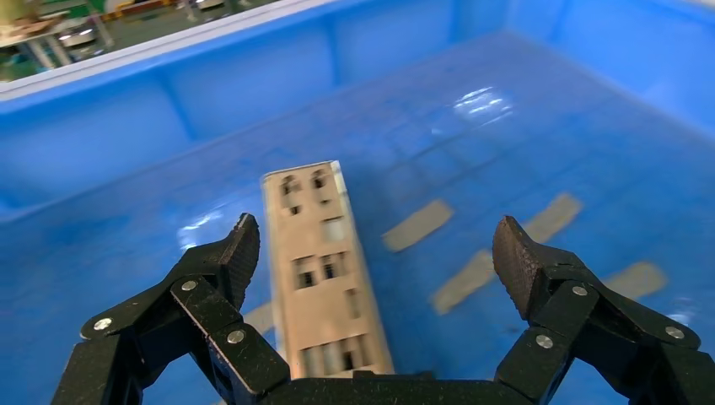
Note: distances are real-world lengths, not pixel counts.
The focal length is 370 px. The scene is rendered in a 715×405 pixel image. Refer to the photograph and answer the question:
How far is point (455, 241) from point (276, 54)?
0.610 ft

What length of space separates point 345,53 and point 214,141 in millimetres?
127

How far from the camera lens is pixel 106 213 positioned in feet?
0.81

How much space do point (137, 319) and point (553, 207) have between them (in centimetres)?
23.6

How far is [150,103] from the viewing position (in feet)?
0.80

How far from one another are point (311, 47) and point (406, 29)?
0.09m

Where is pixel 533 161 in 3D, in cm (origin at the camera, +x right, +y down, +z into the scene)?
(12.7, -3.3, 26.5)

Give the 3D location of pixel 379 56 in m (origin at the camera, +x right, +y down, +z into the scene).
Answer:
(0.018, -0.132, 0.321)

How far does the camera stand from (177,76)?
0.24 m

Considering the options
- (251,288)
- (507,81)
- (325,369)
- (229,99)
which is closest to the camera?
(325,369)

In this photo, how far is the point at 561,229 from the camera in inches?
8.95

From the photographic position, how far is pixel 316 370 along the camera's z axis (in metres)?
0.16

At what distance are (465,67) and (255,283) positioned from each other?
0.27m

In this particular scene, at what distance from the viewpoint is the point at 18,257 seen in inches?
8.94

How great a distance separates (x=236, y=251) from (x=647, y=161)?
0.28m

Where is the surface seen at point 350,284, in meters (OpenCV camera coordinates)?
(-0.004, 0.038, 0.181)

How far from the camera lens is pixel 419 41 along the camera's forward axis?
0.33 metres

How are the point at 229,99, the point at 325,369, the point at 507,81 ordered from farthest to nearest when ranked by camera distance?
the point at 507,81 → the point at 229,99 → the point at 325,369

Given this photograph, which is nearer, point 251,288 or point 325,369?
point 325,369

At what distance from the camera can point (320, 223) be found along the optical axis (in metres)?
0.21

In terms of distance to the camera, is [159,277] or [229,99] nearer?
[159,277]

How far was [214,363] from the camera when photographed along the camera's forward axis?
90 millimetres
